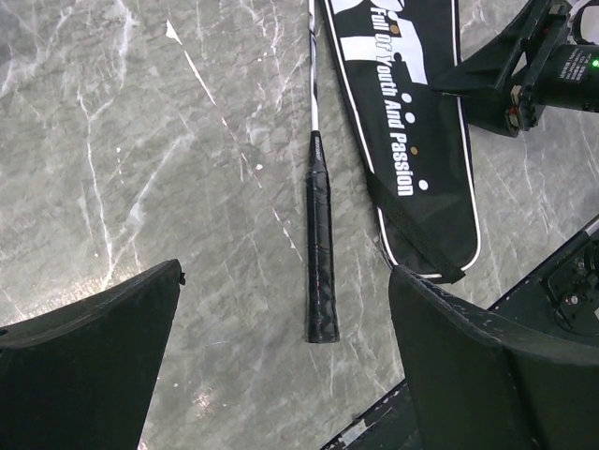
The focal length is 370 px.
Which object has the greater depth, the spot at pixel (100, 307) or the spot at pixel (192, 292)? The spot at pixel (192, 292), it's more distant.
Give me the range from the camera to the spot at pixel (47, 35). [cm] I'd estimate 32.7cm.
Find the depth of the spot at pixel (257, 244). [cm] Looks like 34.6cm.
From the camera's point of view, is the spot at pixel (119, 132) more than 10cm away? yes
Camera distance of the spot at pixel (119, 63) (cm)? 34.2cm or so.
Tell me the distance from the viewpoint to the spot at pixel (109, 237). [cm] 30.8cm or so.
